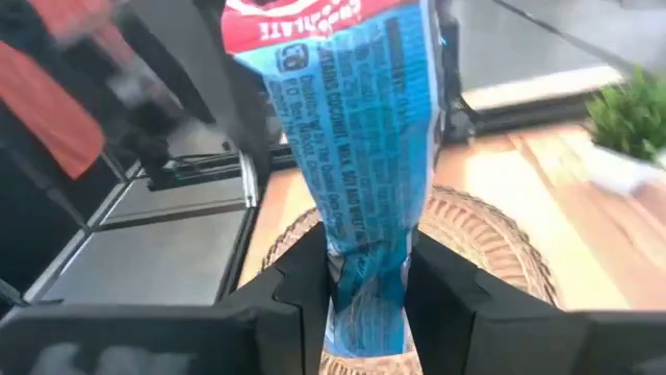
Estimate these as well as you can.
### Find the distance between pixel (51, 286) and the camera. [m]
1.804 m

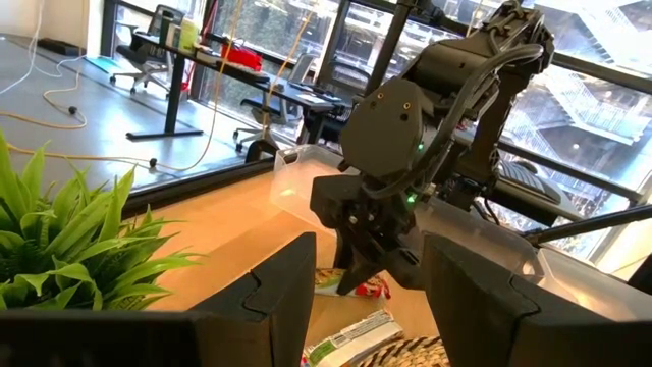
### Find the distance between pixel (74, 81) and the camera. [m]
3.340 m

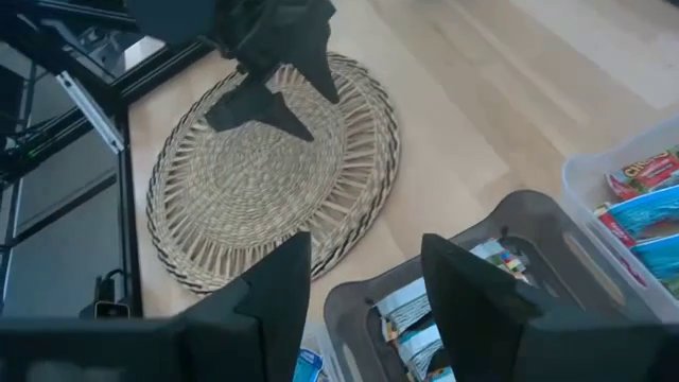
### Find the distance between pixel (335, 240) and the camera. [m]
0.386 m

